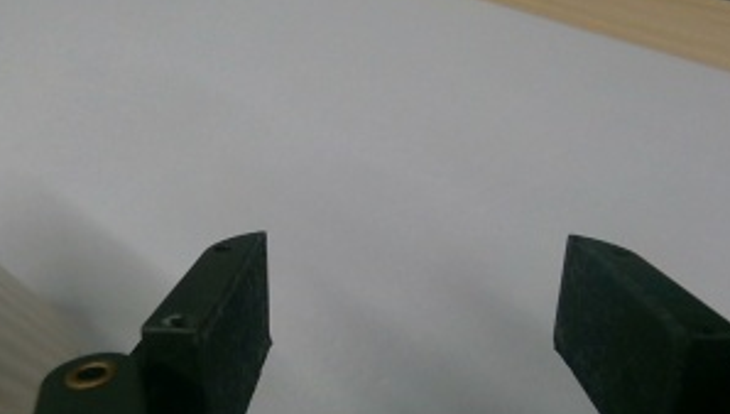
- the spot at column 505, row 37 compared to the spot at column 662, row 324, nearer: the spot at column 662, row 324
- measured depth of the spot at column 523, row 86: 234 millimetres
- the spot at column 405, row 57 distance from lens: 253 millimetres
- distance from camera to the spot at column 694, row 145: 206 millimetres
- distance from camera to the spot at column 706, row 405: 69 millimetres
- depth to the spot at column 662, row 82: 228 millimetres
